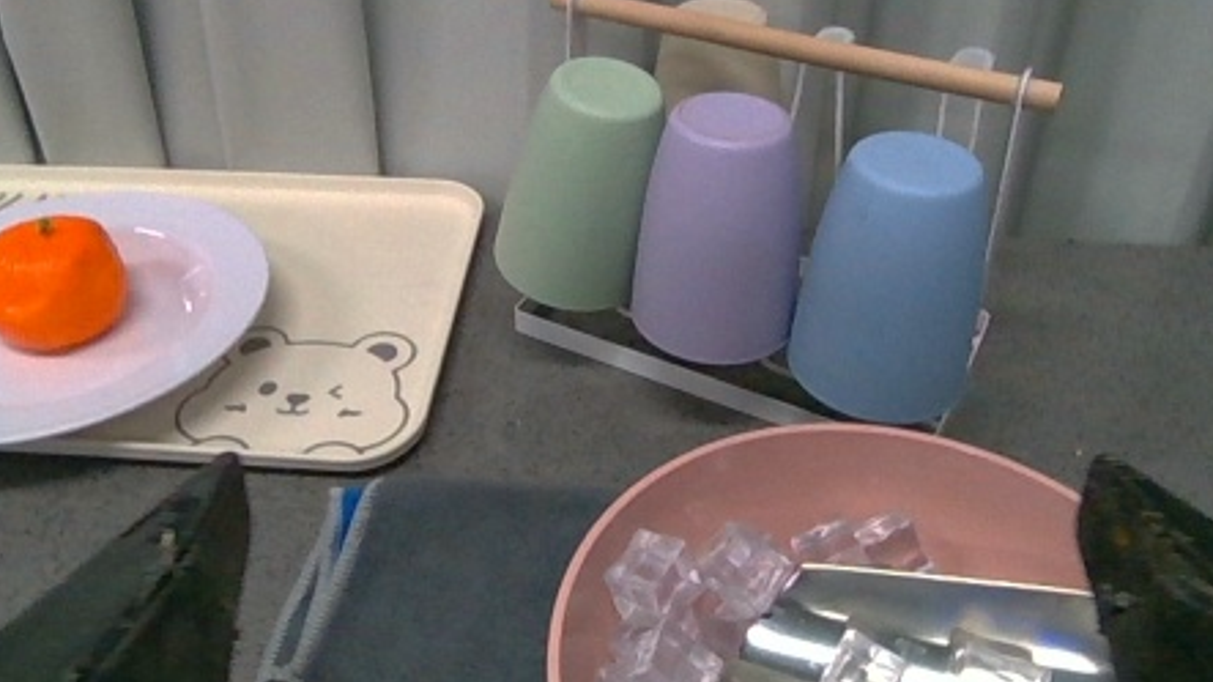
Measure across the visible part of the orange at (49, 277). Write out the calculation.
Real size ≈ 7.1 cm
Opposite edges: (49, 217), (49, 351)
Size in the image = 351 - 217 = 134 px
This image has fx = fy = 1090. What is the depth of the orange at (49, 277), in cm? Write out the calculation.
Distance = focal length * real size / size in the image = 1090 * 7.1 / 134 = 57.8 cm
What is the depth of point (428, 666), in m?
0.403
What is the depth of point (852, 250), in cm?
43.7
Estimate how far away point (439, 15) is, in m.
0.669
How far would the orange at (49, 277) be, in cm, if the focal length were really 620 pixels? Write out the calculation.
Distance = focal length * real size / size in the image = 620 * 7.1 / 134 = 32.9 cm
